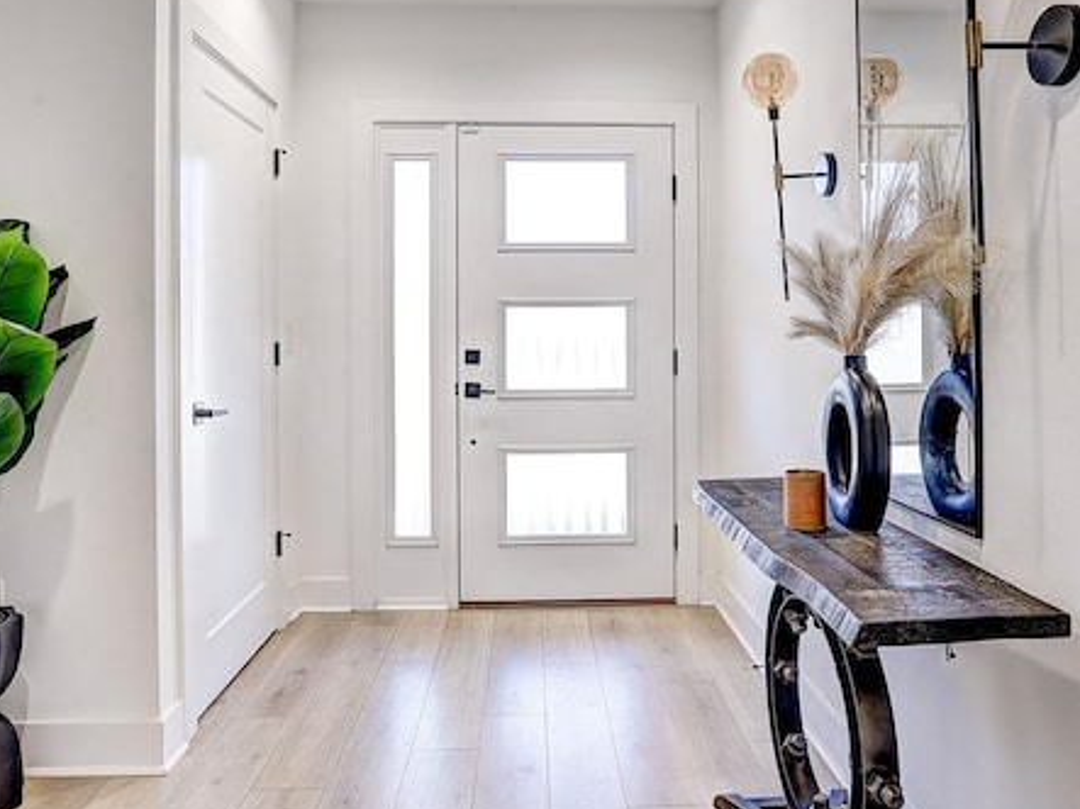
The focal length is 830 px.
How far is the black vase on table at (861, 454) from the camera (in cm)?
159.3
